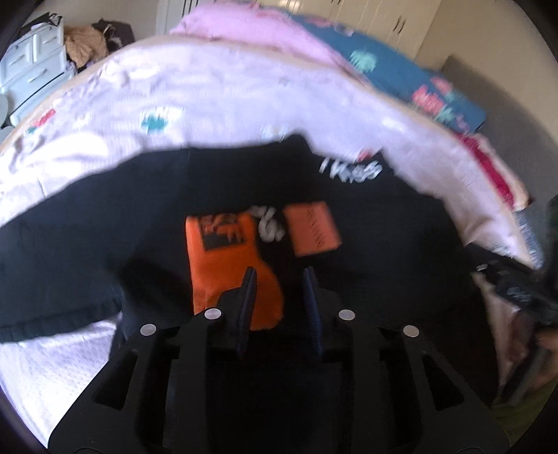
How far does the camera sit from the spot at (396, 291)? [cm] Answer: 16.7 centimetres
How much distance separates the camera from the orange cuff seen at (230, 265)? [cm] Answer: 14.1 centimetres
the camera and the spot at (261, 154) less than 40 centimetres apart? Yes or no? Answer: yes
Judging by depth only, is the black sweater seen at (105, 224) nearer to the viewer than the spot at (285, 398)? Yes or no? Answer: no
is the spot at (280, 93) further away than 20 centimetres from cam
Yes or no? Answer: yes
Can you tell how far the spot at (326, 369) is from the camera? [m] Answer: 0.119 metres
